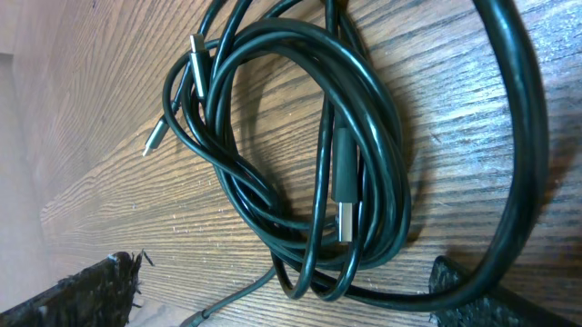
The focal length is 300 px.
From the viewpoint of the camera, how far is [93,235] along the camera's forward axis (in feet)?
1.352

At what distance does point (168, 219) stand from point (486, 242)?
0.739 feet

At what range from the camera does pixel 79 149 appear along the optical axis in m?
0.408

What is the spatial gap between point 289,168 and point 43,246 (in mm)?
863

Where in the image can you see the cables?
(338, 163)

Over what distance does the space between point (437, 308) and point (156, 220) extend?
0.791ft

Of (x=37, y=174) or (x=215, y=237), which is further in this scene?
(x=37, y=174)

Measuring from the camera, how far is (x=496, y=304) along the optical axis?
6.5cm

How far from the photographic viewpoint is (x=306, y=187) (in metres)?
0.144

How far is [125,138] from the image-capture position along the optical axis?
29.0 cm

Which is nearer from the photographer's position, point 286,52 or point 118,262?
point 118,262

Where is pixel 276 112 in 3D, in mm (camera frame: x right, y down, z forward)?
(-6, -26, 152)

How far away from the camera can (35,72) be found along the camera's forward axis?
55.7cm

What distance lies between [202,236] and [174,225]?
0.138 ft

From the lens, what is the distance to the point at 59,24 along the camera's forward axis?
40.3cm

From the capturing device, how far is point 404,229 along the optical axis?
0.097 m

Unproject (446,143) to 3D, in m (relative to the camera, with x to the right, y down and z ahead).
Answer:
(0.054, -0.006, 0.101)

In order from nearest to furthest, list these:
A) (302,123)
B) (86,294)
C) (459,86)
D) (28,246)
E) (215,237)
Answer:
1. (86,294)
2. (459,86)
3. (302,123)
4. (215,237)
5. (28,246)
